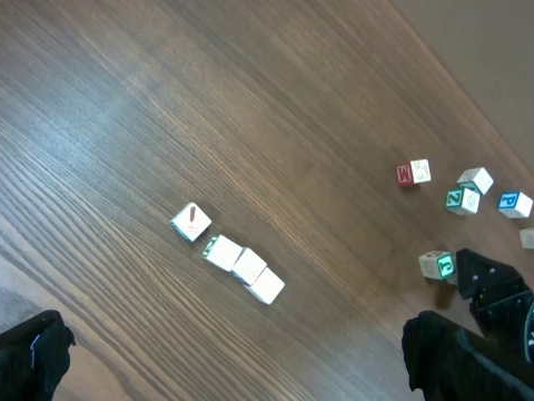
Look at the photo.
How wide is the whitish block @ column 221, row 254 where the fingers would close on it (inches)? Tell me briefly.
Close to 1.4in.
quick check: the whitish block @ column 221, row 254 or the sketch cube @ column 463, row 198 closer to cam? Tell me briefly.
The whitish block is closer to the camera.
Could you tell me how far apart the sketch cube @ column 463, row 198 and the whitish block @ column 221, row 254 really are (inches)? Tell me briefly.
My estimate is 14.2in.
